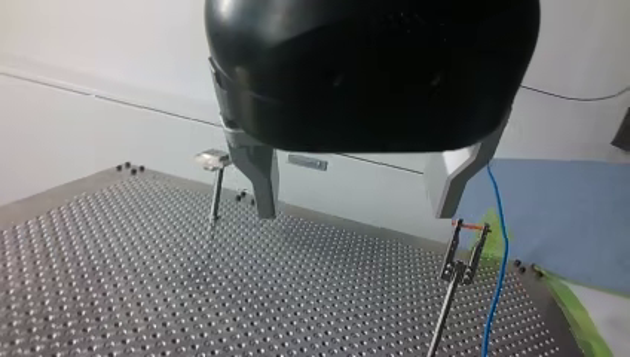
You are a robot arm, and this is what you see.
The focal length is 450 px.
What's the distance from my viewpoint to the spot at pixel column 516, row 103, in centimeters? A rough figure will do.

about 134 centimeters

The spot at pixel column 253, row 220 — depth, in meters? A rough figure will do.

about 0.76 meters

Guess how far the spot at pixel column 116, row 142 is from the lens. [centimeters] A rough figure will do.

about 139 centimeters

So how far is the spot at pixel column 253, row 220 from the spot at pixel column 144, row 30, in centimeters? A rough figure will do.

about 85 centimeters

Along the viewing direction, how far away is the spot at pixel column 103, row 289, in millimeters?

about 492 millimeters

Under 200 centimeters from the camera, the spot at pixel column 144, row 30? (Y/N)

Y

